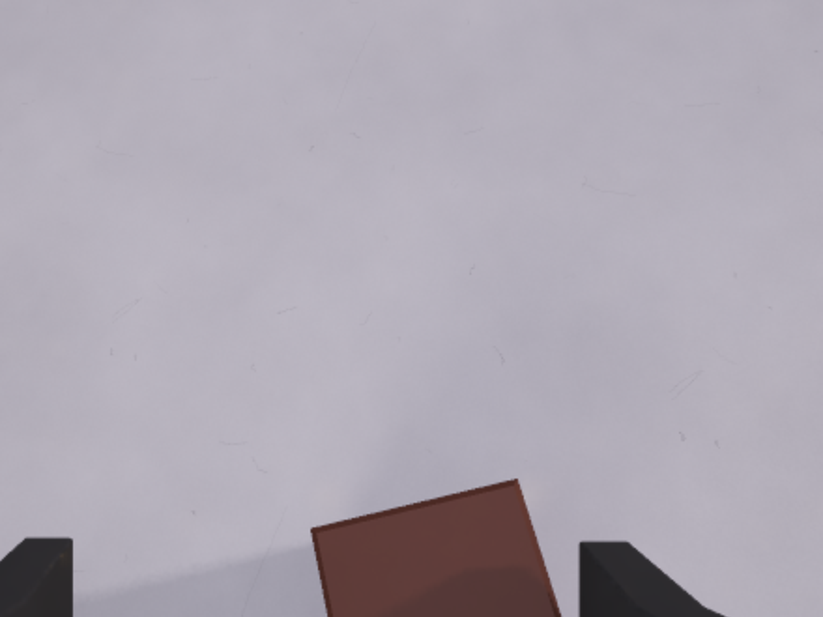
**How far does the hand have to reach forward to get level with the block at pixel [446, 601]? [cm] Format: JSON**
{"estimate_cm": 1}

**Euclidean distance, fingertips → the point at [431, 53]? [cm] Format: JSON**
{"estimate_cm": 18}

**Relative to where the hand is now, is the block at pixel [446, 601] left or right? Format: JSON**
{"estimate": "right"}

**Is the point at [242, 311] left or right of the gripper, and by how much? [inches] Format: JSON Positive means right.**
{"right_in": -1}

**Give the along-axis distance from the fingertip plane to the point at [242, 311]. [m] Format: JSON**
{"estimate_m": 0.09}

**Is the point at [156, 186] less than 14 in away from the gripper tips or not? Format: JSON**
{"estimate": true}

